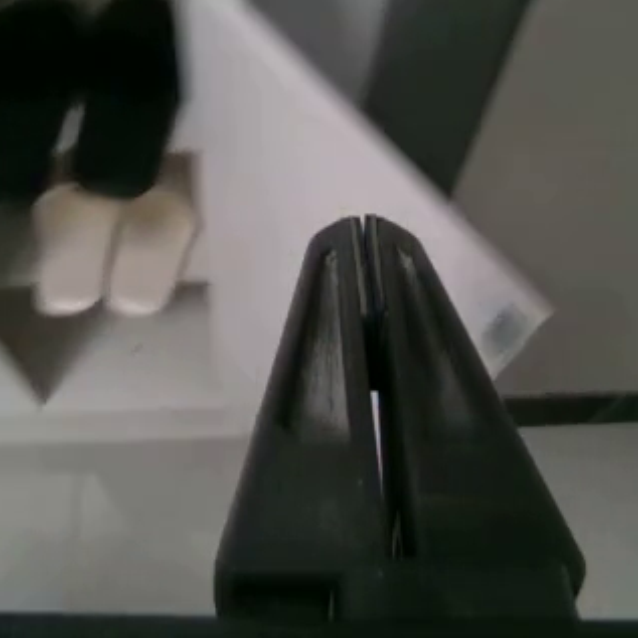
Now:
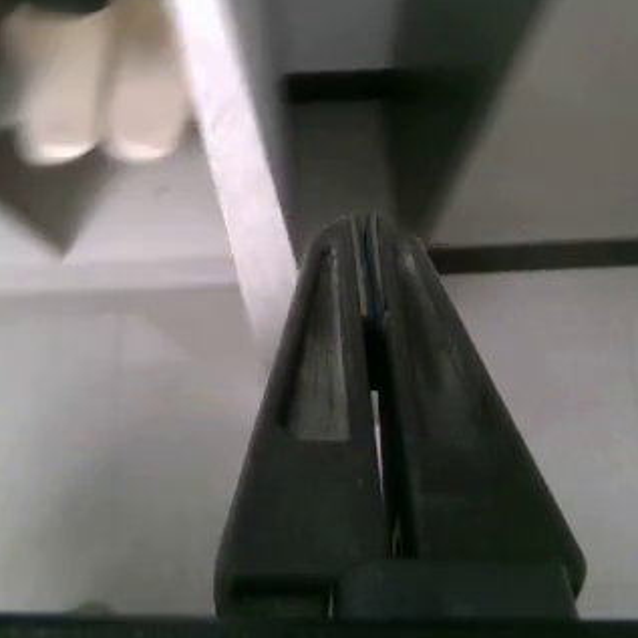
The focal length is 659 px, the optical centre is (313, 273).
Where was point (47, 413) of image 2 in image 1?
[2, 564]
